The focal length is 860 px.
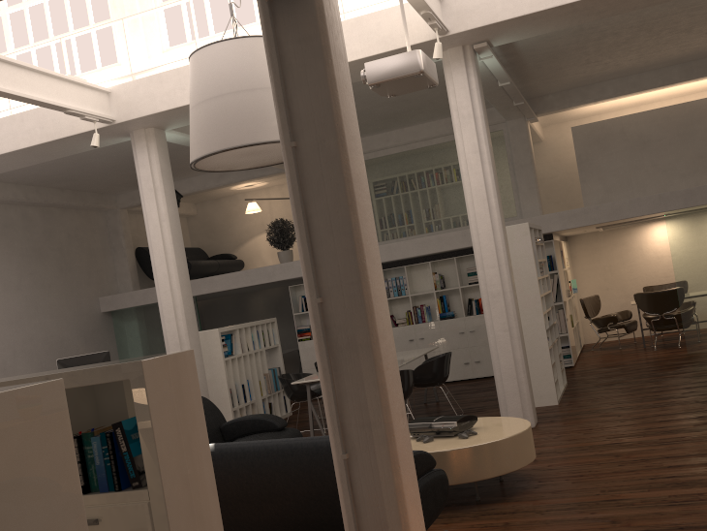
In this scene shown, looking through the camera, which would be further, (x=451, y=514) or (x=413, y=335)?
(x=413, y=335)

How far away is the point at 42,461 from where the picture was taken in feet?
11.1

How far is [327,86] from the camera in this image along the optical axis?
5.14m

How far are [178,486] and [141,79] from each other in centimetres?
864

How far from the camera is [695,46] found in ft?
49.8

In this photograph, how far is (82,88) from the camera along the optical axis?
11.4 meters

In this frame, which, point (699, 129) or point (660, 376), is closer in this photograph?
point (660, 376)

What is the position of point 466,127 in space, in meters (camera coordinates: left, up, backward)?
(-1.45, 1.77, -11.21)

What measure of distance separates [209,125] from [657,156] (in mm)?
11407

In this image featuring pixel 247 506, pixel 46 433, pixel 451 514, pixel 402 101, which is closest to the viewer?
pixel 46 433

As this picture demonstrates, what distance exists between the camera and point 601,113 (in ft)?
67.7

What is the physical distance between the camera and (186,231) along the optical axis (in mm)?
23888

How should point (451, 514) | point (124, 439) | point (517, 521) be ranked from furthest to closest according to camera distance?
1. point (451, 514)
2. point (517, 521)
3. point (124, 439)

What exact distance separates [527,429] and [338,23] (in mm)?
4359

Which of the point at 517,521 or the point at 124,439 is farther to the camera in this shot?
the point at 517,521

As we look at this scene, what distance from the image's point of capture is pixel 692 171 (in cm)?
1694

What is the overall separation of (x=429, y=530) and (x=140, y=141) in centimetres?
779

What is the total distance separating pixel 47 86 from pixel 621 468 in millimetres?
8016

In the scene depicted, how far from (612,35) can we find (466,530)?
29.8ft

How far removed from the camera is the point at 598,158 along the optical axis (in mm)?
17460

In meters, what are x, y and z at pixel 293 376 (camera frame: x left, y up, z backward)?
(0.97, -1.80, -13.87)

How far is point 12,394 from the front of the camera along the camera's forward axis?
3.28m

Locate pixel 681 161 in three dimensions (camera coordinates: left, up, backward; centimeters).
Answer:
(-634, 200, -1700)
